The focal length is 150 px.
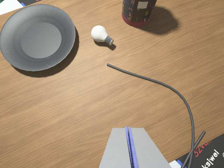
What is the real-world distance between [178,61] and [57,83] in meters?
0.241

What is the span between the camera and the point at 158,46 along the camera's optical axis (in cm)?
31.1

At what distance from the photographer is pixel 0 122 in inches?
10.59

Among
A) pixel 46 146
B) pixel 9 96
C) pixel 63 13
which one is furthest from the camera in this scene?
pixel 63 13

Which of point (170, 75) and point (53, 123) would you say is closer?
point (53, 123)

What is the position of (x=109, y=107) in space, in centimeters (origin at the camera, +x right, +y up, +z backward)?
(-0.5, -4.3, -27.8)

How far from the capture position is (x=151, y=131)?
269 mm

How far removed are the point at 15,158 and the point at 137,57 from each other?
28.2 centimetres

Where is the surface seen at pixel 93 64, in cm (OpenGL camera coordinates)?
(-3.8, 3.8, -29.9)

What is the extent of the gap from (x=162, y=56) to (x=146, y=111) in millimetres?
116

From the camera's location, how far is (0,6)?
0.331m

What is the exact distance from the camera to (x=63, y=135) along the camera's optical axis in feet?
0.869

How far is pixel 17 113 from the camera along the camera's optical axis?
273 mm

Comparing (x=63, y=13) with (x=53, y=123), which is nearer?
(x=53, y=123)

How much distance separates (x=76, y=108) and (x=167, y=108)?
0.168m

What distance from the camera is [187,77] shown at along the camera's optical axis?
0.967ft

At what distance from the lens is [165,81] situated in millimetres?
292
